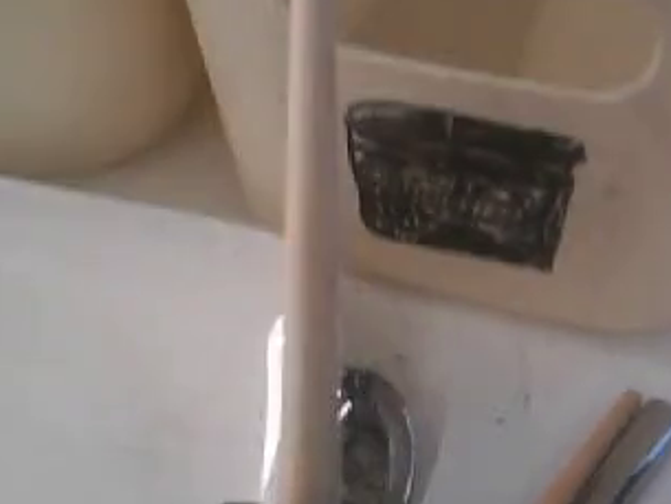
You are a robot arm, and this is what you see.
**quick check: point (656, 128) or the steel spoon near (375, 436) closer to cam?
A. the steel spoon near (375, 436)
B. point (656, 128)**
B. point (656, 128)

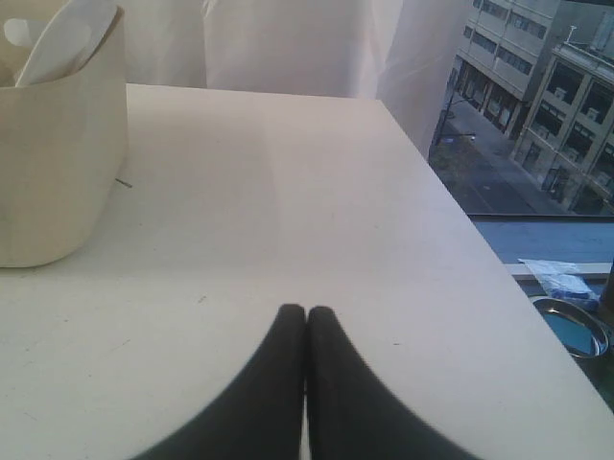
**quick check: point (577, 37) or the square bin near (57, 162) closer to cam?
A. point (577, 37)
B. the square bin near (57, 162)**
B. the square bin near (57, 162)

